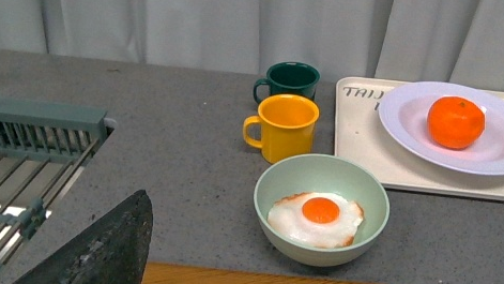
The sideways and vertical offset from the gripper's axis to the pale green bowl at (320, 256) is 20 millimetres to the right and 220 millimetres down.
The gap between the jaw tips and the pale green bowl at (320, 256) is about 293 millimetres.
